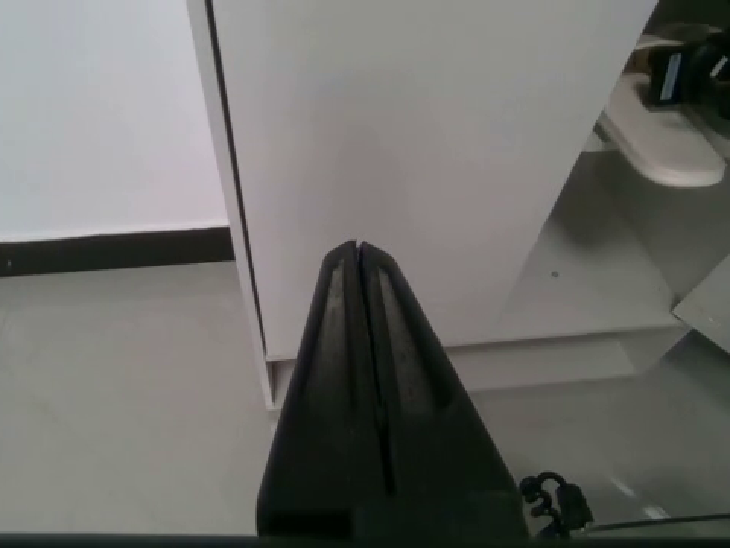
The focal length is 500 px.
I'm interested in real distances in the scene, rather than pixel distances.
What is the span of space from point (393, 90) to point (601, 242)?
38.9cm

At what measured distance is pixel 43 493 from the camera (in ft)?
1.555

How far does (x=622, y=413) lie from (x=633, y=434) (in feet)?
0.084

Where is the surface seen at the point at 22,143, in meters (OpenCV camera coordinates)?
(-0.373, -0.142, 0.496)

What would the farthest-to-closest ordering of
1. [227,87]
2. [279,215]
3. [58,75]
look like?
[58,75] → [279,215] → [227,87]

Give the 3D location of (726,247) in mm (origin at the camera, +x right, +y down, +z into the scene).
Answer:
(325, -24, 476)

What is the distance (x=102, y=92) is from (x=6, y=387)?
0.361 m

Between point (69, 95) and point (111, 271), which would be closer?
point (69, 95)

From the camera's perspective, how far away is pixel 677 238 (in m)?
0.522

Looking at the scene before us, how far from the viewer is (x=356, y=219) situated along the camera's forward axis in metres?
0.335

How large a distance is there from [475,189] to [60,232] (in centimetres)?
52.3

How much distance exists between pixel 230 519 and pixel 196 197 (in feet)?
1.205

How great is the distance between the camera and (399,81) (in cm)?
26.5

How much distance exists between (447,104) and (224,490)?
43.4 cm

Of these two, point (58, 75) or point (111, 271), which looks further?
point (111, 271)

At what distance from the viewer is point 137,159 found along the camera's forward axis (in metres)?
0.536

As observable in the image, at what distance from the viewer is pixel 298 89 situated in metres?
0.255

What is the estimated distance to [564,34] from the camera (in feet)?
0.870

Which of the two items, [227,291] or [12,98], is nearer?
[12,98]

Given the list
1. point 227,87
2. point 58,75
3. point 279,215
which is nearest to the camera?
point 227,87

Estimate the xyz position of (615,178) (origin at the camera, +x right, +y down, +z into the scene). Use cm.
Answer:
(29.1, -11.2, 60.8)

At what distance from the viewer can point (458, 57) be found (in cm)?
26.2

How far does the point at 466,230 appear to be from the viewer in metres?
0.365
